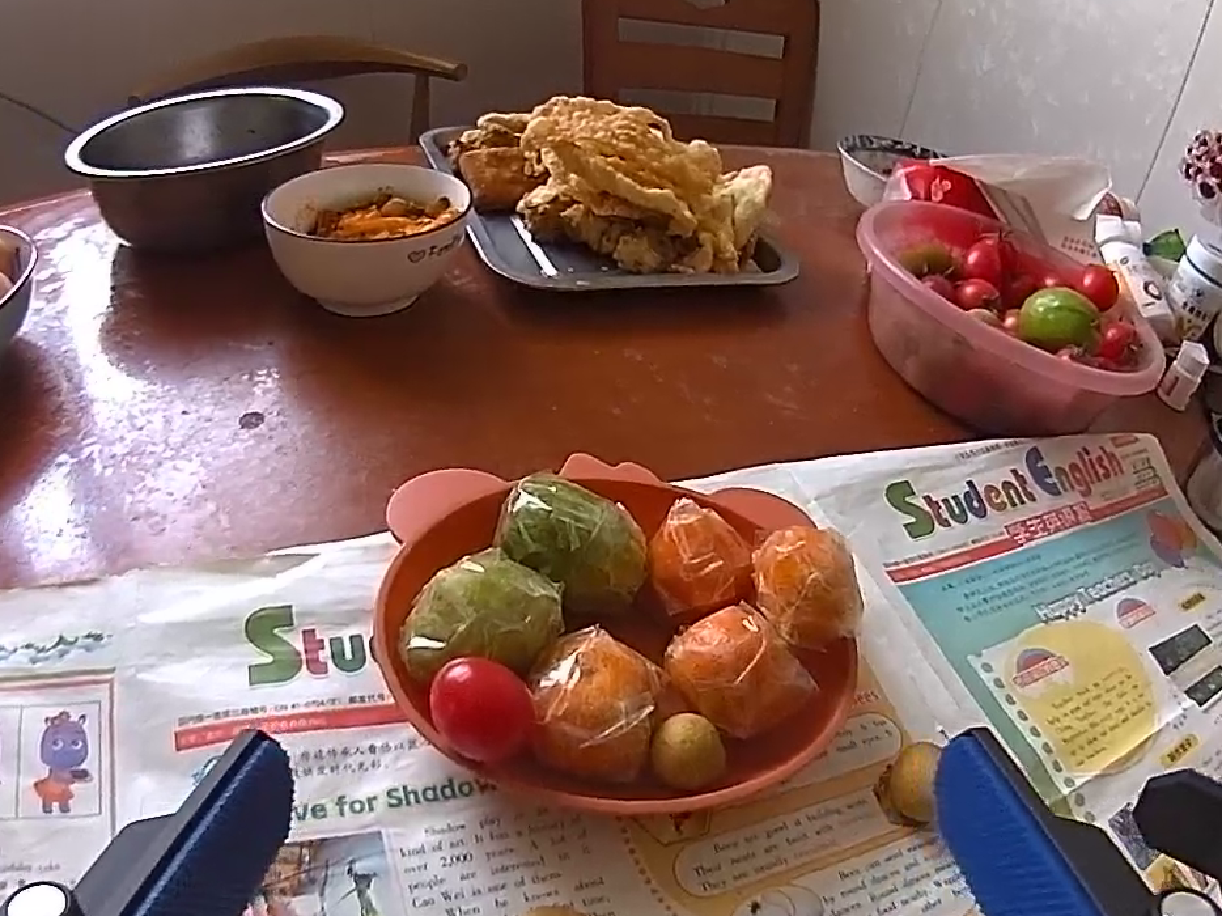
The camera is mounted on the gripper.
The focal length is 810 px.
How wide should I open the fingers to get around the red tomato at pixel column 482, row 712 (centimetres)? 3
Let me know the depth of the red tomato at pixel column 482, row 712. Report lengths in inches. 8
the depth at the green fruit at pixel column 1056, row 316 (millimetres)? 386
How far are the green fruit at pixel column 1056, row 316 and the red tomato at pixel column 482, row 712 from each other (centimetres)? 37
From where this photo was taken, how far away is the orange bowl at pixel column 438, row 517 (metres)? 0.28
